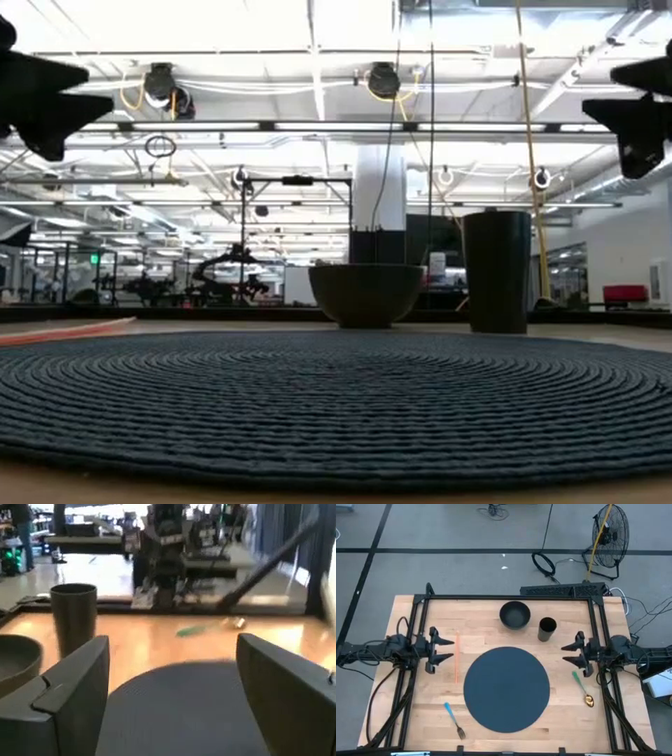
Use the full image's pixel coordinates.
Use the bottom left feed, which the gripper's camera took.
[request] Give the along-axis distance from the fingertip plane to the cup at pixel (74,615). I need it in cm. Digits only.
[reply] 34.9
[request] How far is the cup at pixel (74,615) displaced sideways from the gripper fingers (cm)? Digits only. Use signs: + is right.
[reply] -11.6
